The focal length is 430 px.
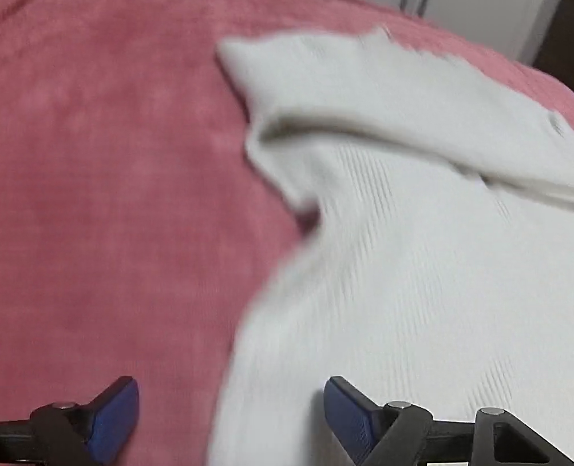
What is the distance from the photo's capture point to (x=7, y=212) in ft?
0.67

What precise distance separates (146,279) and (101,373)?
2.02 inches

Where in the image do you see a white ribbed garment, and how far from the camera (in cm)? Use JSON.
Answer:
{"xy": [417, 258], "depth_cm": 22.9}

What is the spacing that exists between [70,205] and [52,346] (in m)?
0.09

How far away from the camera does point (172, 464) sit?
0.14 metres

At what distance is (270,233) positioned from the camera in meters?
0.23

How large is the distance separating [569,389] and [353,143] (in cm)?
20.1

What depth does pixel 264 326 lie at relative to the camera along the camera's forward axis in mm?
176

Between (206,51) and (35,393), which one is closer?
(35,393)

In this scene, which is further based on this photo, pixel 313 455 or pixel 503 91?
pixel 503 91

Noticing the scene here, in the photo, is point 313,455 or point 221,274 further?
point 221,274

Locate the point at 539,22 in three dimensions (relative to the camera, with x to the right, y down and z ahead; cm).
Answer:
(91.0, -76.0, 118.3)

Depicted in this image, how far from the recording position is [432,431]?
0.09 m

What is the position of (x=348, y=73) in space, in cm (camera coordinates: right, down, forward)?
(5.9, -14.5, 37.0)

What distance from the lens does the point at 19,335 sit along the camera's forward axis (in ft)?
0.53

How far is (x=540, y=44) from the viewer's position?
48.98 inches

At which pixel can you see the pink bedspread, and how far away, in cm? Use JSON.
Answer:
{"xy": [28, 224], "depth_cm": 20.2}

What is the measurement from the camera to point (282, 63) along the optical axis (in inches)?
13.72

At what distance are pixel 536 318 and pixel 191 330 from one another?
7.81 inches
